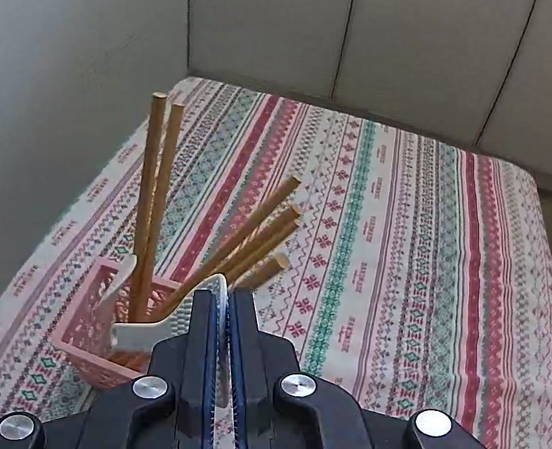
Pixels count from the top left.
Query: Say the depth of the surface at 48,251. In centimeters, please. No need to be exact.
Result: Maybe 40 centimeters.
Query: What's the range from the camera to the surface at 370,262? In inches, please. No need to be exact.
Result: Roughly 18 inches.
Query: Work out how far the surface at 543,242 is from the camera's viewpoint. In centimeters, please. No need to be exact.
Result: About 51 centimeters.
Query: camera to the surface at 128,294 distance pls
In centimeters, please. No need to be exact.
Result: It's about 29 centimeters away.
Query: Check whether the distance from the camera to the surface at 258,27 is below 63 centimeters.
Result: no
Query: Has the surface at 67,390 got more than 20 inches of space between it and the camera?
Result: no
